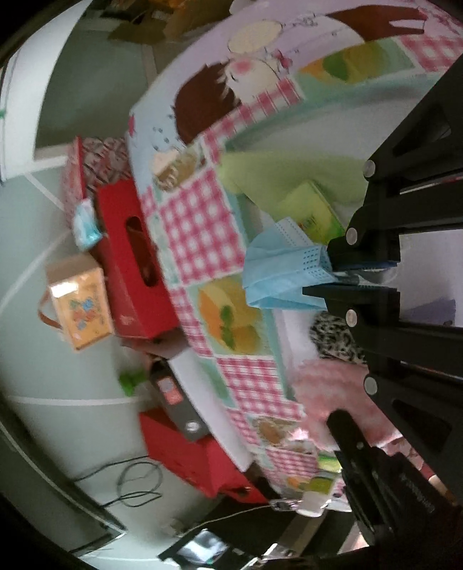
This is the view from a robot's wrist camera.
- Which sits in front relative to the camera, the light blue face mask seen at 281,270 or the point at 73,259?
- That would be the light blue face mask seen at 281,270.
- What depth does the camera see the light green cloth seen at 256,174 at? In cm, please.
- 17.2 centimetres.
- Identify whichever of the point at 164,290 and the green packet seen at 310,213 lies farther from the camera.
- the point at 164,290
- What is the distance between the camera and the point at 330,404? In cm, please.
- Looks like 14.0 centimetres.
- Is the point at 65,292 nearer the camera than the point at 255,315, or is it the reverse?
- The point at 255,315 is closest.
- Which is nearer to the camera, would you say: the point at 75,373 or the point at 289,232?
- The point at 289,232 sits closer.
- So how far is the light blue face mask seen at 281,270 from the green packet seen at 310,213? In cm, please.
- My estimate is 7.3 centimetres.
